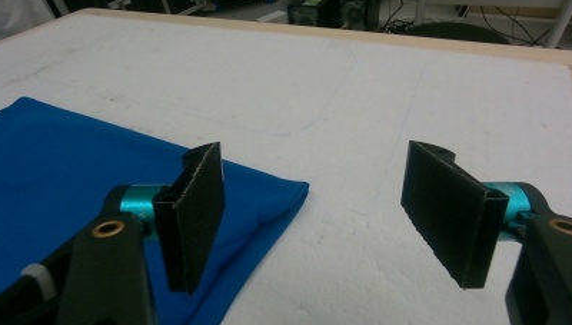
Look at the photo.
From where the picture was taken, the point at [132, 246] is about 61 mm away.
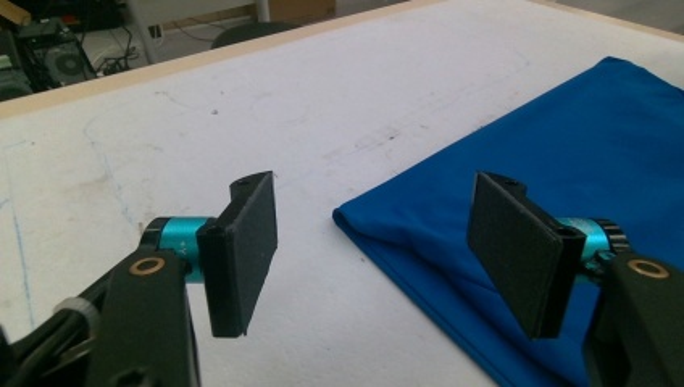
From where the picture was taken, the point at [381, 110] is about 302 mm away.
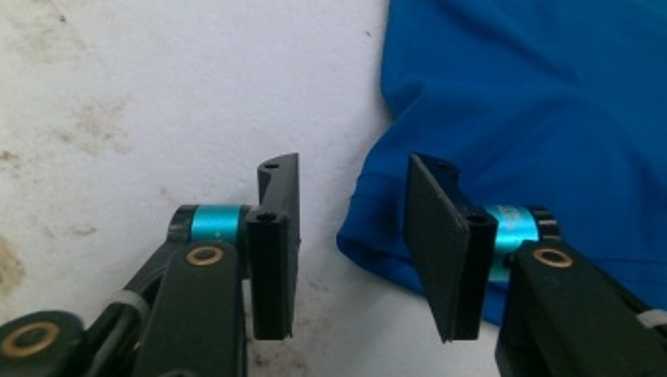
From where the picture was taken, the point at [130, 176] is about 113 mm away.
